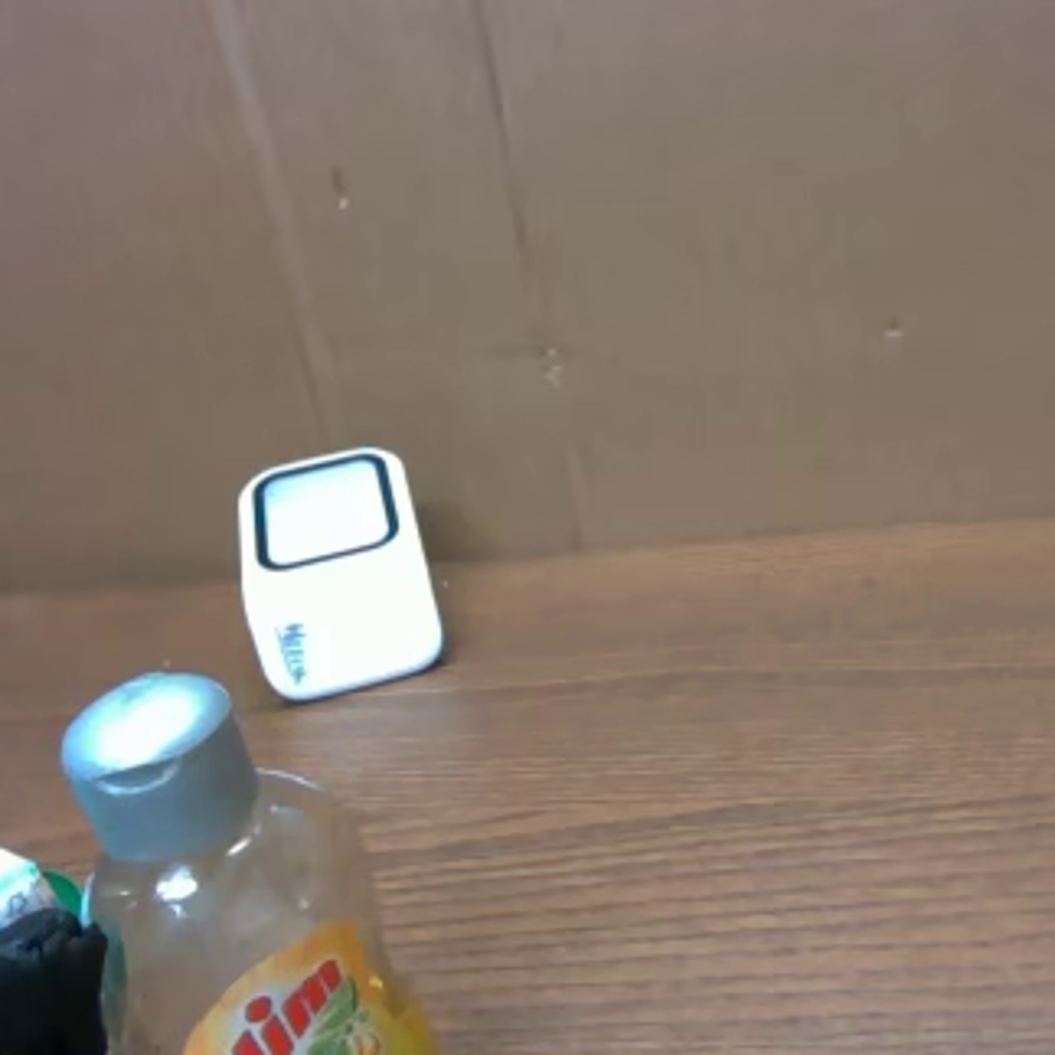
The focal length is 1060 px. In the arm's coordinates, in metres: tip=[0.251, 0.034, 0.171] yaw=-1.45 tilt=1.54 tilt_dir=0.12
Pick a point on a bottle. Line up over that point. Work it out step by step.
Bottle: pixel (249, 981)
Where the gripper would land: below the image
Error right in the image ≈ -0.093 m
Error up in the image ≈ 0.081 m
Image right, in the arm's axes = (cos(yaw), sin(yaw)) = (cos(-1.45), sin(-1.45)) = (0.121, -0.993)
Image up, in the arm's axes = (-sin(yaw), cos(yaw)) = (0.993, 0.121)
Move = error right × image right + error up × image up = -0.093 × (0.121, -0.993) + 0.081 × (0.993, 0.121) = (0.069, 0.102) m
Target = tip + move = (0.251, 0.034) + (0.069, 0.102) = (0.320, 0.136) m
Distance to move = √(0.069² + 0.102²) = 0.123 m
Lined up to begin with (within 0.02 m)? 0.123 ≥ 0.02, so no
